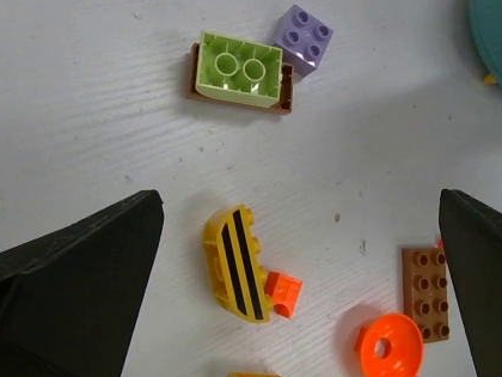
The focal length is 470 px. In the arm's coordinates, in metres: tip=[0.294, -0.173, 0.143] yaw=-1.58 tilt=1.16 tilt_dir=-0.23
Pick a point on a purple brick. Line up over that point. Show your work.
Purple brick: pixel (302, 35)
Where the gripper would land: (209, 222)
Gap right in the picture ≈ 0.053 m
Gap up in the picture ≈ 0.117 m
Picture right, in the arm's axes = (cos(yaw), sin(yaw)) = (cos(-1.58), sin(-1.58)) = (-0.009, -1.000)
Picture up, in the arm's axes = (-sin(yaw), cos(yaw)) = (1.000, -0.009)
Move = gap right · picture right + gap up · picture up = 0.053 · (-0.009, -1.000) + 0.117 · (1.000, -0.009) = (0.117, -0.054) m
New position = tip + move = (0.294, -0.173) + (0.117, -0.054) = (0.411, -0.227) m
Length of the move = √(0.117² + (-0.054)²) = 0.129 m
Lined up to begin with (within 0.02 m)? 0.129 ≥ 0.02, so no
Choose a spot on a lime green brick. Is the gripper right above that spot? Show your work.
Lime green brick: pixel (238, 71)
Where the gripper would land: (209, 222)
Gap right in the picture ≈ 0.010 m
Gap up in the picture ≈ 0.083 m
Picture right, in the arm's axes = (cos(yaw), sin(yaw)) = (cos(-1.58), sin(-1.58)) = (-0.009, -1.000)
Picture up, in the arm's axes = (-sin(yaw), cos(yaw)) = (1.000, -0.009)
Move = gap right · picture right + gap up · picture up = 0.010 · (-0.009, -1.000) + 0.083 · (1.000, -0.009) = (0.083, -0.011) m
New position = tip + move = (0.294, -0.173) + (0.083, -0.011) = (0.377, -0.184) m
Length of the move = √(0.083² + (-0.011)²) = 0.084 m
Lined up (within 0.02 m)? 0.084 ≥ 0.02, so no
